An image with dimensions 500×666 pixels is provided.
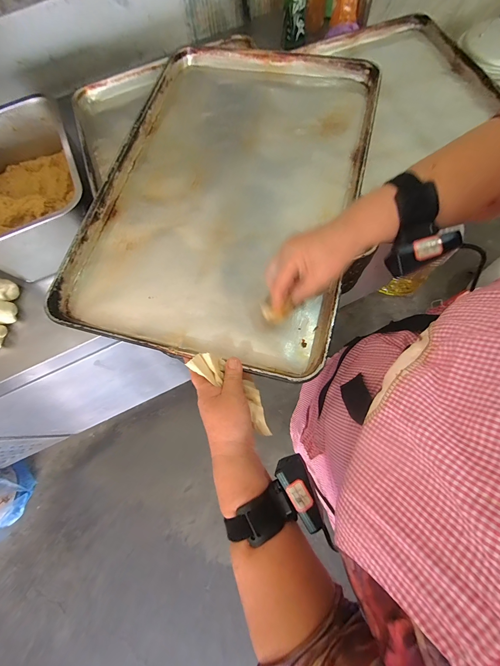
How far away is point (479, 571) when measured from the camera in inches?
5.87

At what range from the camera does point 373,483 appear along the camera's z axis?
21.9 centimetres

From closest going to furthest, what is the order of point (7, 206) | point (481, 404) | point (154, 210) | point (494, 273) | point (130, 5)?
point (481, 404) → point (154, 210) → point (7, 206) → point (130, 5) → point (494, 273)

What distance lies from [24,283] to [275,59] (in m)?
0.70

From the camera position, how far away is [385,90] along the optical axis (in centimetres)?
67.9

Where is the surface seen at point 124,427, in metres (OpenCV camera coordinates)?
(-0.596, 0.451, 1.324)

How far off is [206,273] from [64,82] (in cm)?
90.1

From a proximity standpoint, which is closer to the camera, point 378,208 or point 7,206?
point 378,208

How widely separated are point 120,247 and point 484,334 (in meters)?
0.47

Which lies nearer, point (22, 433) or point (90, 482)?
point (22, 433)

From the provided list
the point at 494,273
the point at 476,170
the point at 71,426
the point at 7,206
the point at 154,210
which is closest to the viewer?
the point at 476,170

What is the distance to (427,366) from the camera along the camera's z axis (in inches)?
9.08

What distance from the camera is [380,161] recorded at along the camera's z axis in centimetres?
61.7

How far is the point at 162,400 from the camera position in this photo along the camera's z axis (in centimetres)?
130.8

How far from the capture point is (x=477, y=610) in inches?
5.59

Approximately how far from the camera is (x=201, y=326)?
39.5 centimetres

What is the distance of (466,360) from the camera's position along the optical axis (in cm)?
20.7

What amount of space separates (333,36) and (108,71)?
673 mm

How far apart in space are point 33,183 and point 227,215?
1.753ft

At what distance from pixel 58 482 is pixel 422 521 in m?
1.53

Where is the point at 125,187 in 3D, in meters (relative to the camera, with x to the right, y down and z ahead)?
(-0.217, -0.255, 0.487)

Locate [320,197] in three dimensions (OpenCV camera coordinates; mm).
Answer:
(113, -220, 452)

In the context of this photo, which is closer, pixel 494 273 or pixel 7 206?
pixel 7 206
